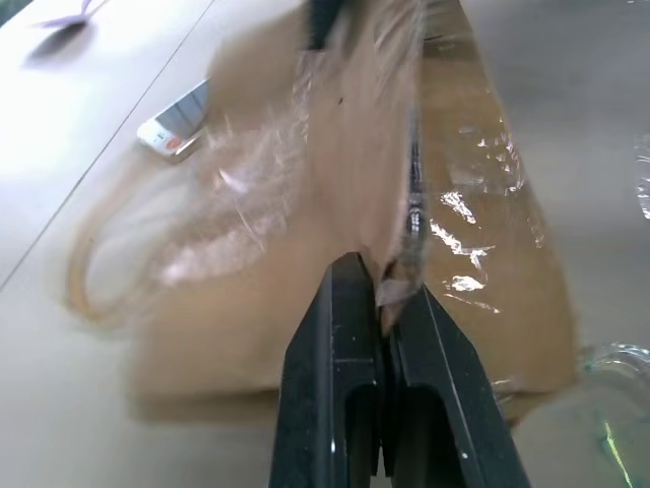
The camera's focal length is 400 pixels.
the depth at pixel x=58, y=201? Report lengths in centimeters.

26.1cm

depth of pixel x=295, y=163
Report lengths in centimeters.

16.8cm

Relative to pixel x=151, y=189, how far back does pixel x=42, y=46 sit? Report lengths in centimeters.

20.8cm

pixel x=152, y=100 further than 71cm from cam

No

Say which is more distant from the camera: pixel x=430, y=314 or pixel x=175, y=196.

Pixel x=175, y=196

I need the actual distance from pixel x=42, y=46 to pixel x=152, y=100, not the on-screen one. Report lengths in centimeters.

25.8cm

